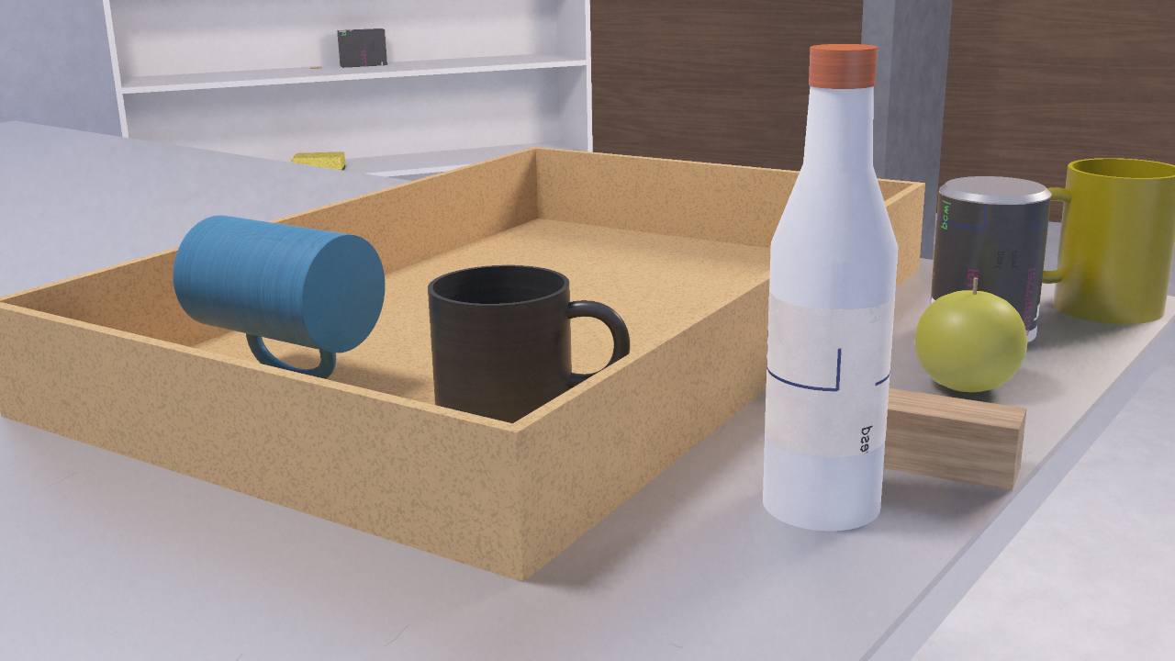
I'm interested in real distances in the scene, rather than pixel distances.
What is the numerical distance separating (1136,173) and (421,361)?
56.1 centimetres

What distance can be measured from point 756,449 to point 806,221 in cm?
17.6

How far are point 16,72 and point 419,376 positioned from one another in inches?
133.12

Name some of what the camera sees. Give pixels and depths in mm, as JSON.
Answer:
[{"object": "block", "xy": [954, 438], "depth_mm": 631}, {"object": "can", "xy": [992, 241], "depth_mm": 799}]

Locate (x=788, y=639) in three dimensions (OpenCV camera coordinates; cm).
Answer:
(8.5, 13.0, 49.9)

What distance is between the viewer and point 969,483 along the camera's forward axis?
63.4 cm

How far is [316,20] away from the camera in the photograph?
2273 mm

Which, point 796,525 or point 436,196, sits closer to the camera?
point 796,525

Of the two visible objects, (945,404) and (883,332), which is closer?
(883,332)

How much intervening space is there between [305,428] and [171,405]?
0.102 metres

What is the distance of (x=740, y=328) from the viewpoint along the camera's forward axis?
28.18 inches

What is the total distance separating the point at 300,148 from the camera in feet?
7.655

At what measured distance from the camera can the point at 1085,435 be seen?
0.725 m

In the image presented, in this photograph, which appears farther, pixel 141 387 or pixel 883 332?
pixel 141 387

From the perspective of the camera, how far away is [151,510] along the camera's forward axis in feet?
2.040

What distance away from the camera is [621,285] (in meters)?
0.984

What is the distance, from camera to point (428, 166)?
2.277 m

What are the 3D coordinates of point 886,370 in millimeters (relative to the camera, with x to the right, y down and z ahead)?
(144, 19, 574)
